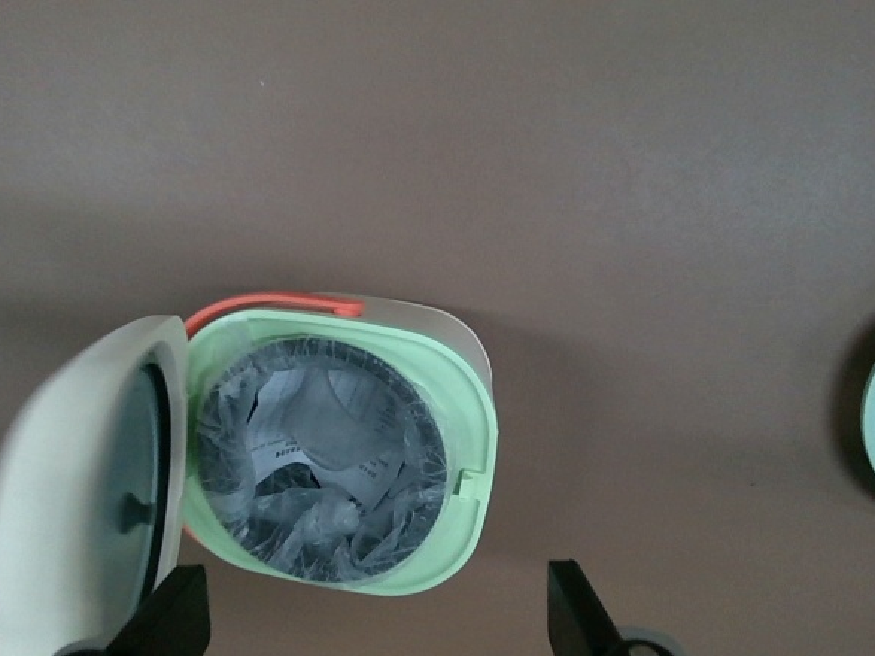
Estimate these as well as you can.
the lid at pixel (x=63, y=509) lateral side	left
viewer distance to the lid at pixel (x=63, y=509)	214 mm
